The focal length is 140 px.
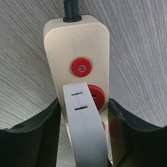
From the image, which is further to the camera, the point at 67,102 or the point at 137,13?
the point at 137,13

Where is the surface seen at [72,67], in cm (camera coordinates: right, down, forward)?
(-0.8, -1.2, 10.2)

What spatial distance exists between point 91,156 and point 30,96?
0.09m

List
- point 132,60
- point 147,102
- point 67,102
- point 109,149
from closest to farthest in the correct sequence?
1. point 67,102
2. point 132,60
3. point 147,102
4. point 109,149

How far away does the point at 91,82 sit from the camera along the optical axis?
115 mm

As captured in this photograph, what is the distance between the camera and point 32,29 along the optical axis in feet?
0.35

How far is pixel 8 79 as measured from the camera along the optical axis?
0.410 ft

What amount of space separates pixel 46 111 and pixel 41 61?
0.153ft

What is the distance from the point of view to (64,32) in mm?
89

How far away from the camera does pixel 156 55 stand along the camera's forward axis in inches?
6.11

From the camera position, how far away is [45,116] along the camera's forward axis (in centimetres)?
9.5

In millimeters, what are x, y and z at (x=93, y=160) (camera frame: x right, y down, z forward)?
(5, 44, 76)

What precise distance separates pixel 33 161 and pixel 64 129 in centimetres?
12.1

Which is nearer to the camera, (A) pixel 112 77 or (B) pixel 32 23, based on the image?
(B) pixel 32 23

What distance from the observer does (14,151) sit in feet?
0.16

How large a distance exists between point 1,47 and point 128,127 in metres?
0.11

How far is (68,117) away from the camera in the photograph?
0.278ft
